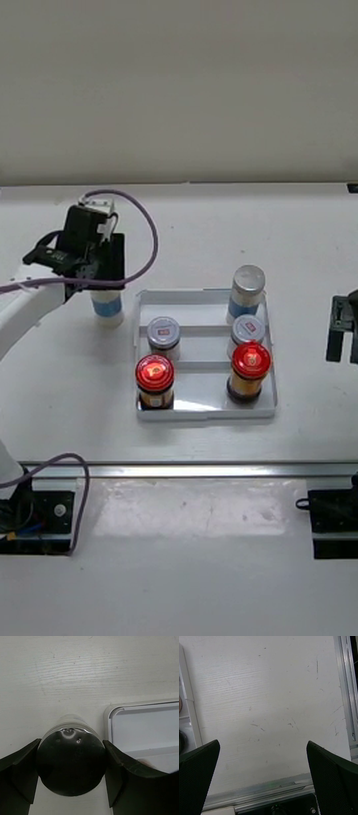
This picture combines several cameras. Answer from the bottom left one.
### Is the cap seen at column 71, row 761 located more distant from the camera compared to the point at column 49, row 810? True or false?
false

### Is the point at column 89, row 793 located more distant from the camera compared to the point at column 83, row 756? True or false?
true

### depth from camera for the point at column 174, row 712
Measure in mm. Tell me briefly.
Looks like 276 millimeters.

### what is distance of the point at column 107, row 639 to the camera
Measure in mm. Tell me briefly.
Its depth is about 253 millimeters.

